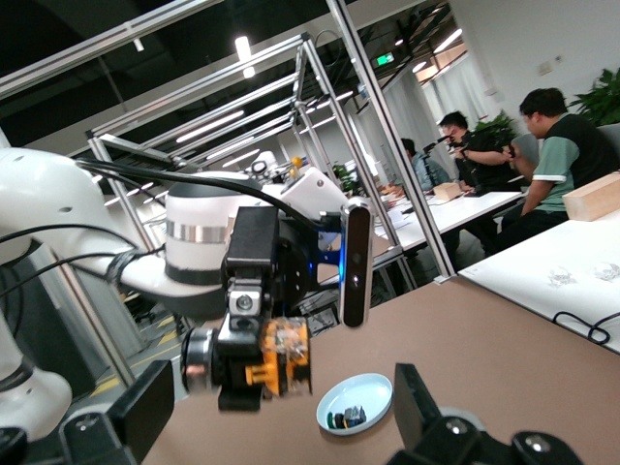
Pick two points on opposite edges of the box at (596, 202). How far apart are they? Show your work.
Actual size ≈ 11.7 cm
Edge pixels: (589, 184), (602, 215)
Apparent size = √((602 − 589)² + (215 − 184)²) = 34 px
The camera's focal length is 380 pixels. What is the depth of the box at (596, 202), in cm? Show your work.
Distance = focal length × actual size ÷ apparent size = 380 × 11.7 ÷ 34 = 130.8 cm
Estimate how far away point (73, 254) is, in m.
0.430
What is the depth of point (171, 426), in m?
1.133
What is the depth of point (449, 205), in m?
2.654
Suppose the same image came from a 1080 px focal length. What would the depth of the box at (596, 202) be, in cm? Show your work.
Distance = focal length × actual size ÷ apparent size = 1080 × 11.7 ÷ 34 = 371.6 cm
